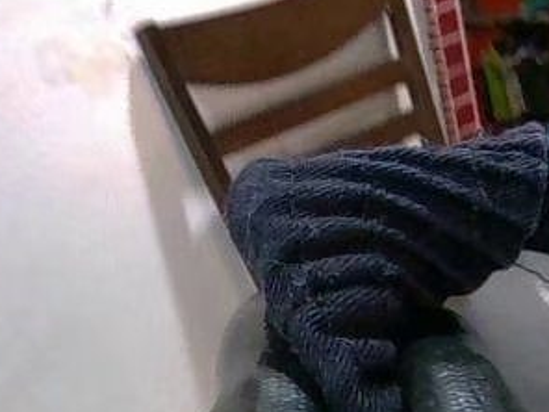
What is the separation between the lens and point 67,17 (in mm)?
950

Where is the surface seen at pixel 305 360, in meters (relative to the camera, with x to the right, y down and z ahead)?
(0.003, 0.015, 0.073)

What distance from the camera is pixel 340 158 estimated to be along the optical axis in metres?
0.09

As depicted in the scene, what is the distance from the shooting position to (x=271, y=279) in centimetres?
8.3

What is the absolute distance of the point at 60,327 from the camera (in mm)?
975

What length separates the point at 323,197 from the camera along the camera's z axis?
85 mm

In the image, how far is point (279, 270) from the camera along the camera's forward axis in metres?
0.08

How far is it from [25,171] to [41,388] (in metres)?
0.28

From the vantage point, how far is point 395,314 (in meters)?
0.08

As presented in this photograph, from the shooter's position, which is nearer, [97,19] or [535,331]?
[535,331]

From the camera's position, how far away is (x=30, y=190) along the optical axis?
94.5 centimetres

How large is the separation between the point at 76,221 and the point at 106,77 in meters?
0.19

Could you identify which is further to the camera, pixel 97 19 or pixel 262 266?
pixel 97 19

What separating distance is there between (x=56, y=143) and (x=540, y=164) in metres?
0.92

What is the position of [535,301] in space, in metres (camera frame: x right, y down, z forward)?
(0.034, 0.013, 0.096)

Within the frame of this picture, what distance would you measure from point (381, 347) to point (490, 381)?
0.037ft

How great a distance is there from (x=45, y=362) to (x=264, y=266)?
0.95 metres

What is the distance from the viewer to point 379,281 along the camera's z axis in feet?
0.27

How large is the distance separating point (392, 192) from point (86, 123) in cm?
92.4

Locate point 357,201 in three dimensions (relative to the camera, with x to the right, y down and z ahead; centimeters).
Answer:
(1.0, 0.0, 8.6)

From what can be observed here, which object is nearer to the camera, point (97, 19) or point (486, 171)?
point (486, 171)
